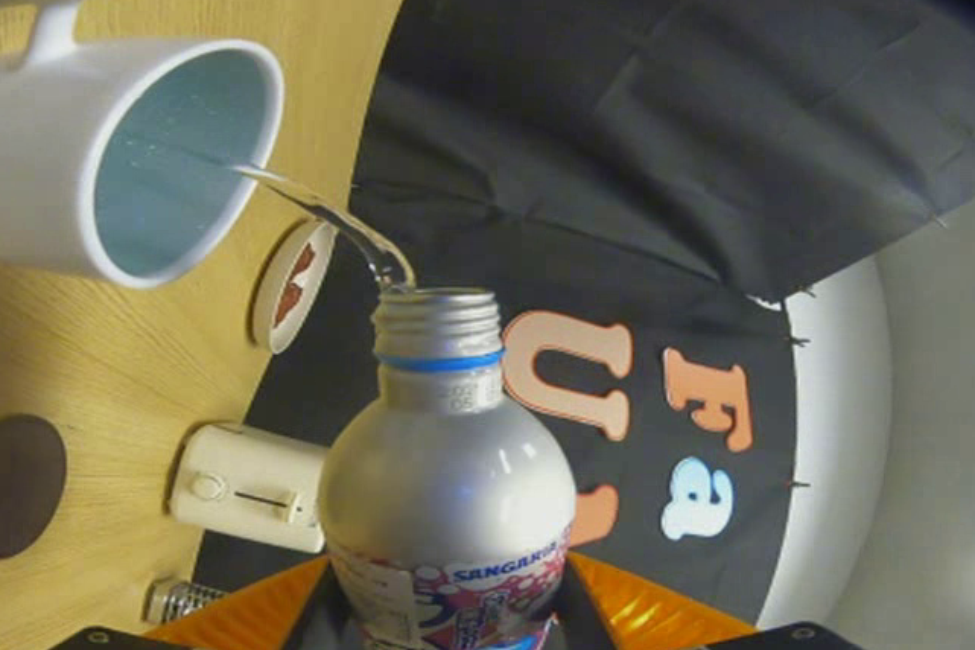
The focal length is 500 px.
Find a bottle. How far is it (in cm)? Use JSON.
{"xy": [447, 475], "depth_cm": 10.1}
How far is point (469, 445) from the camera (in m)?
0.10
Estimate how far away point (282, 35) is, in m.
0.25
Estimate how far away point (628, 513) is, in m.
0.86
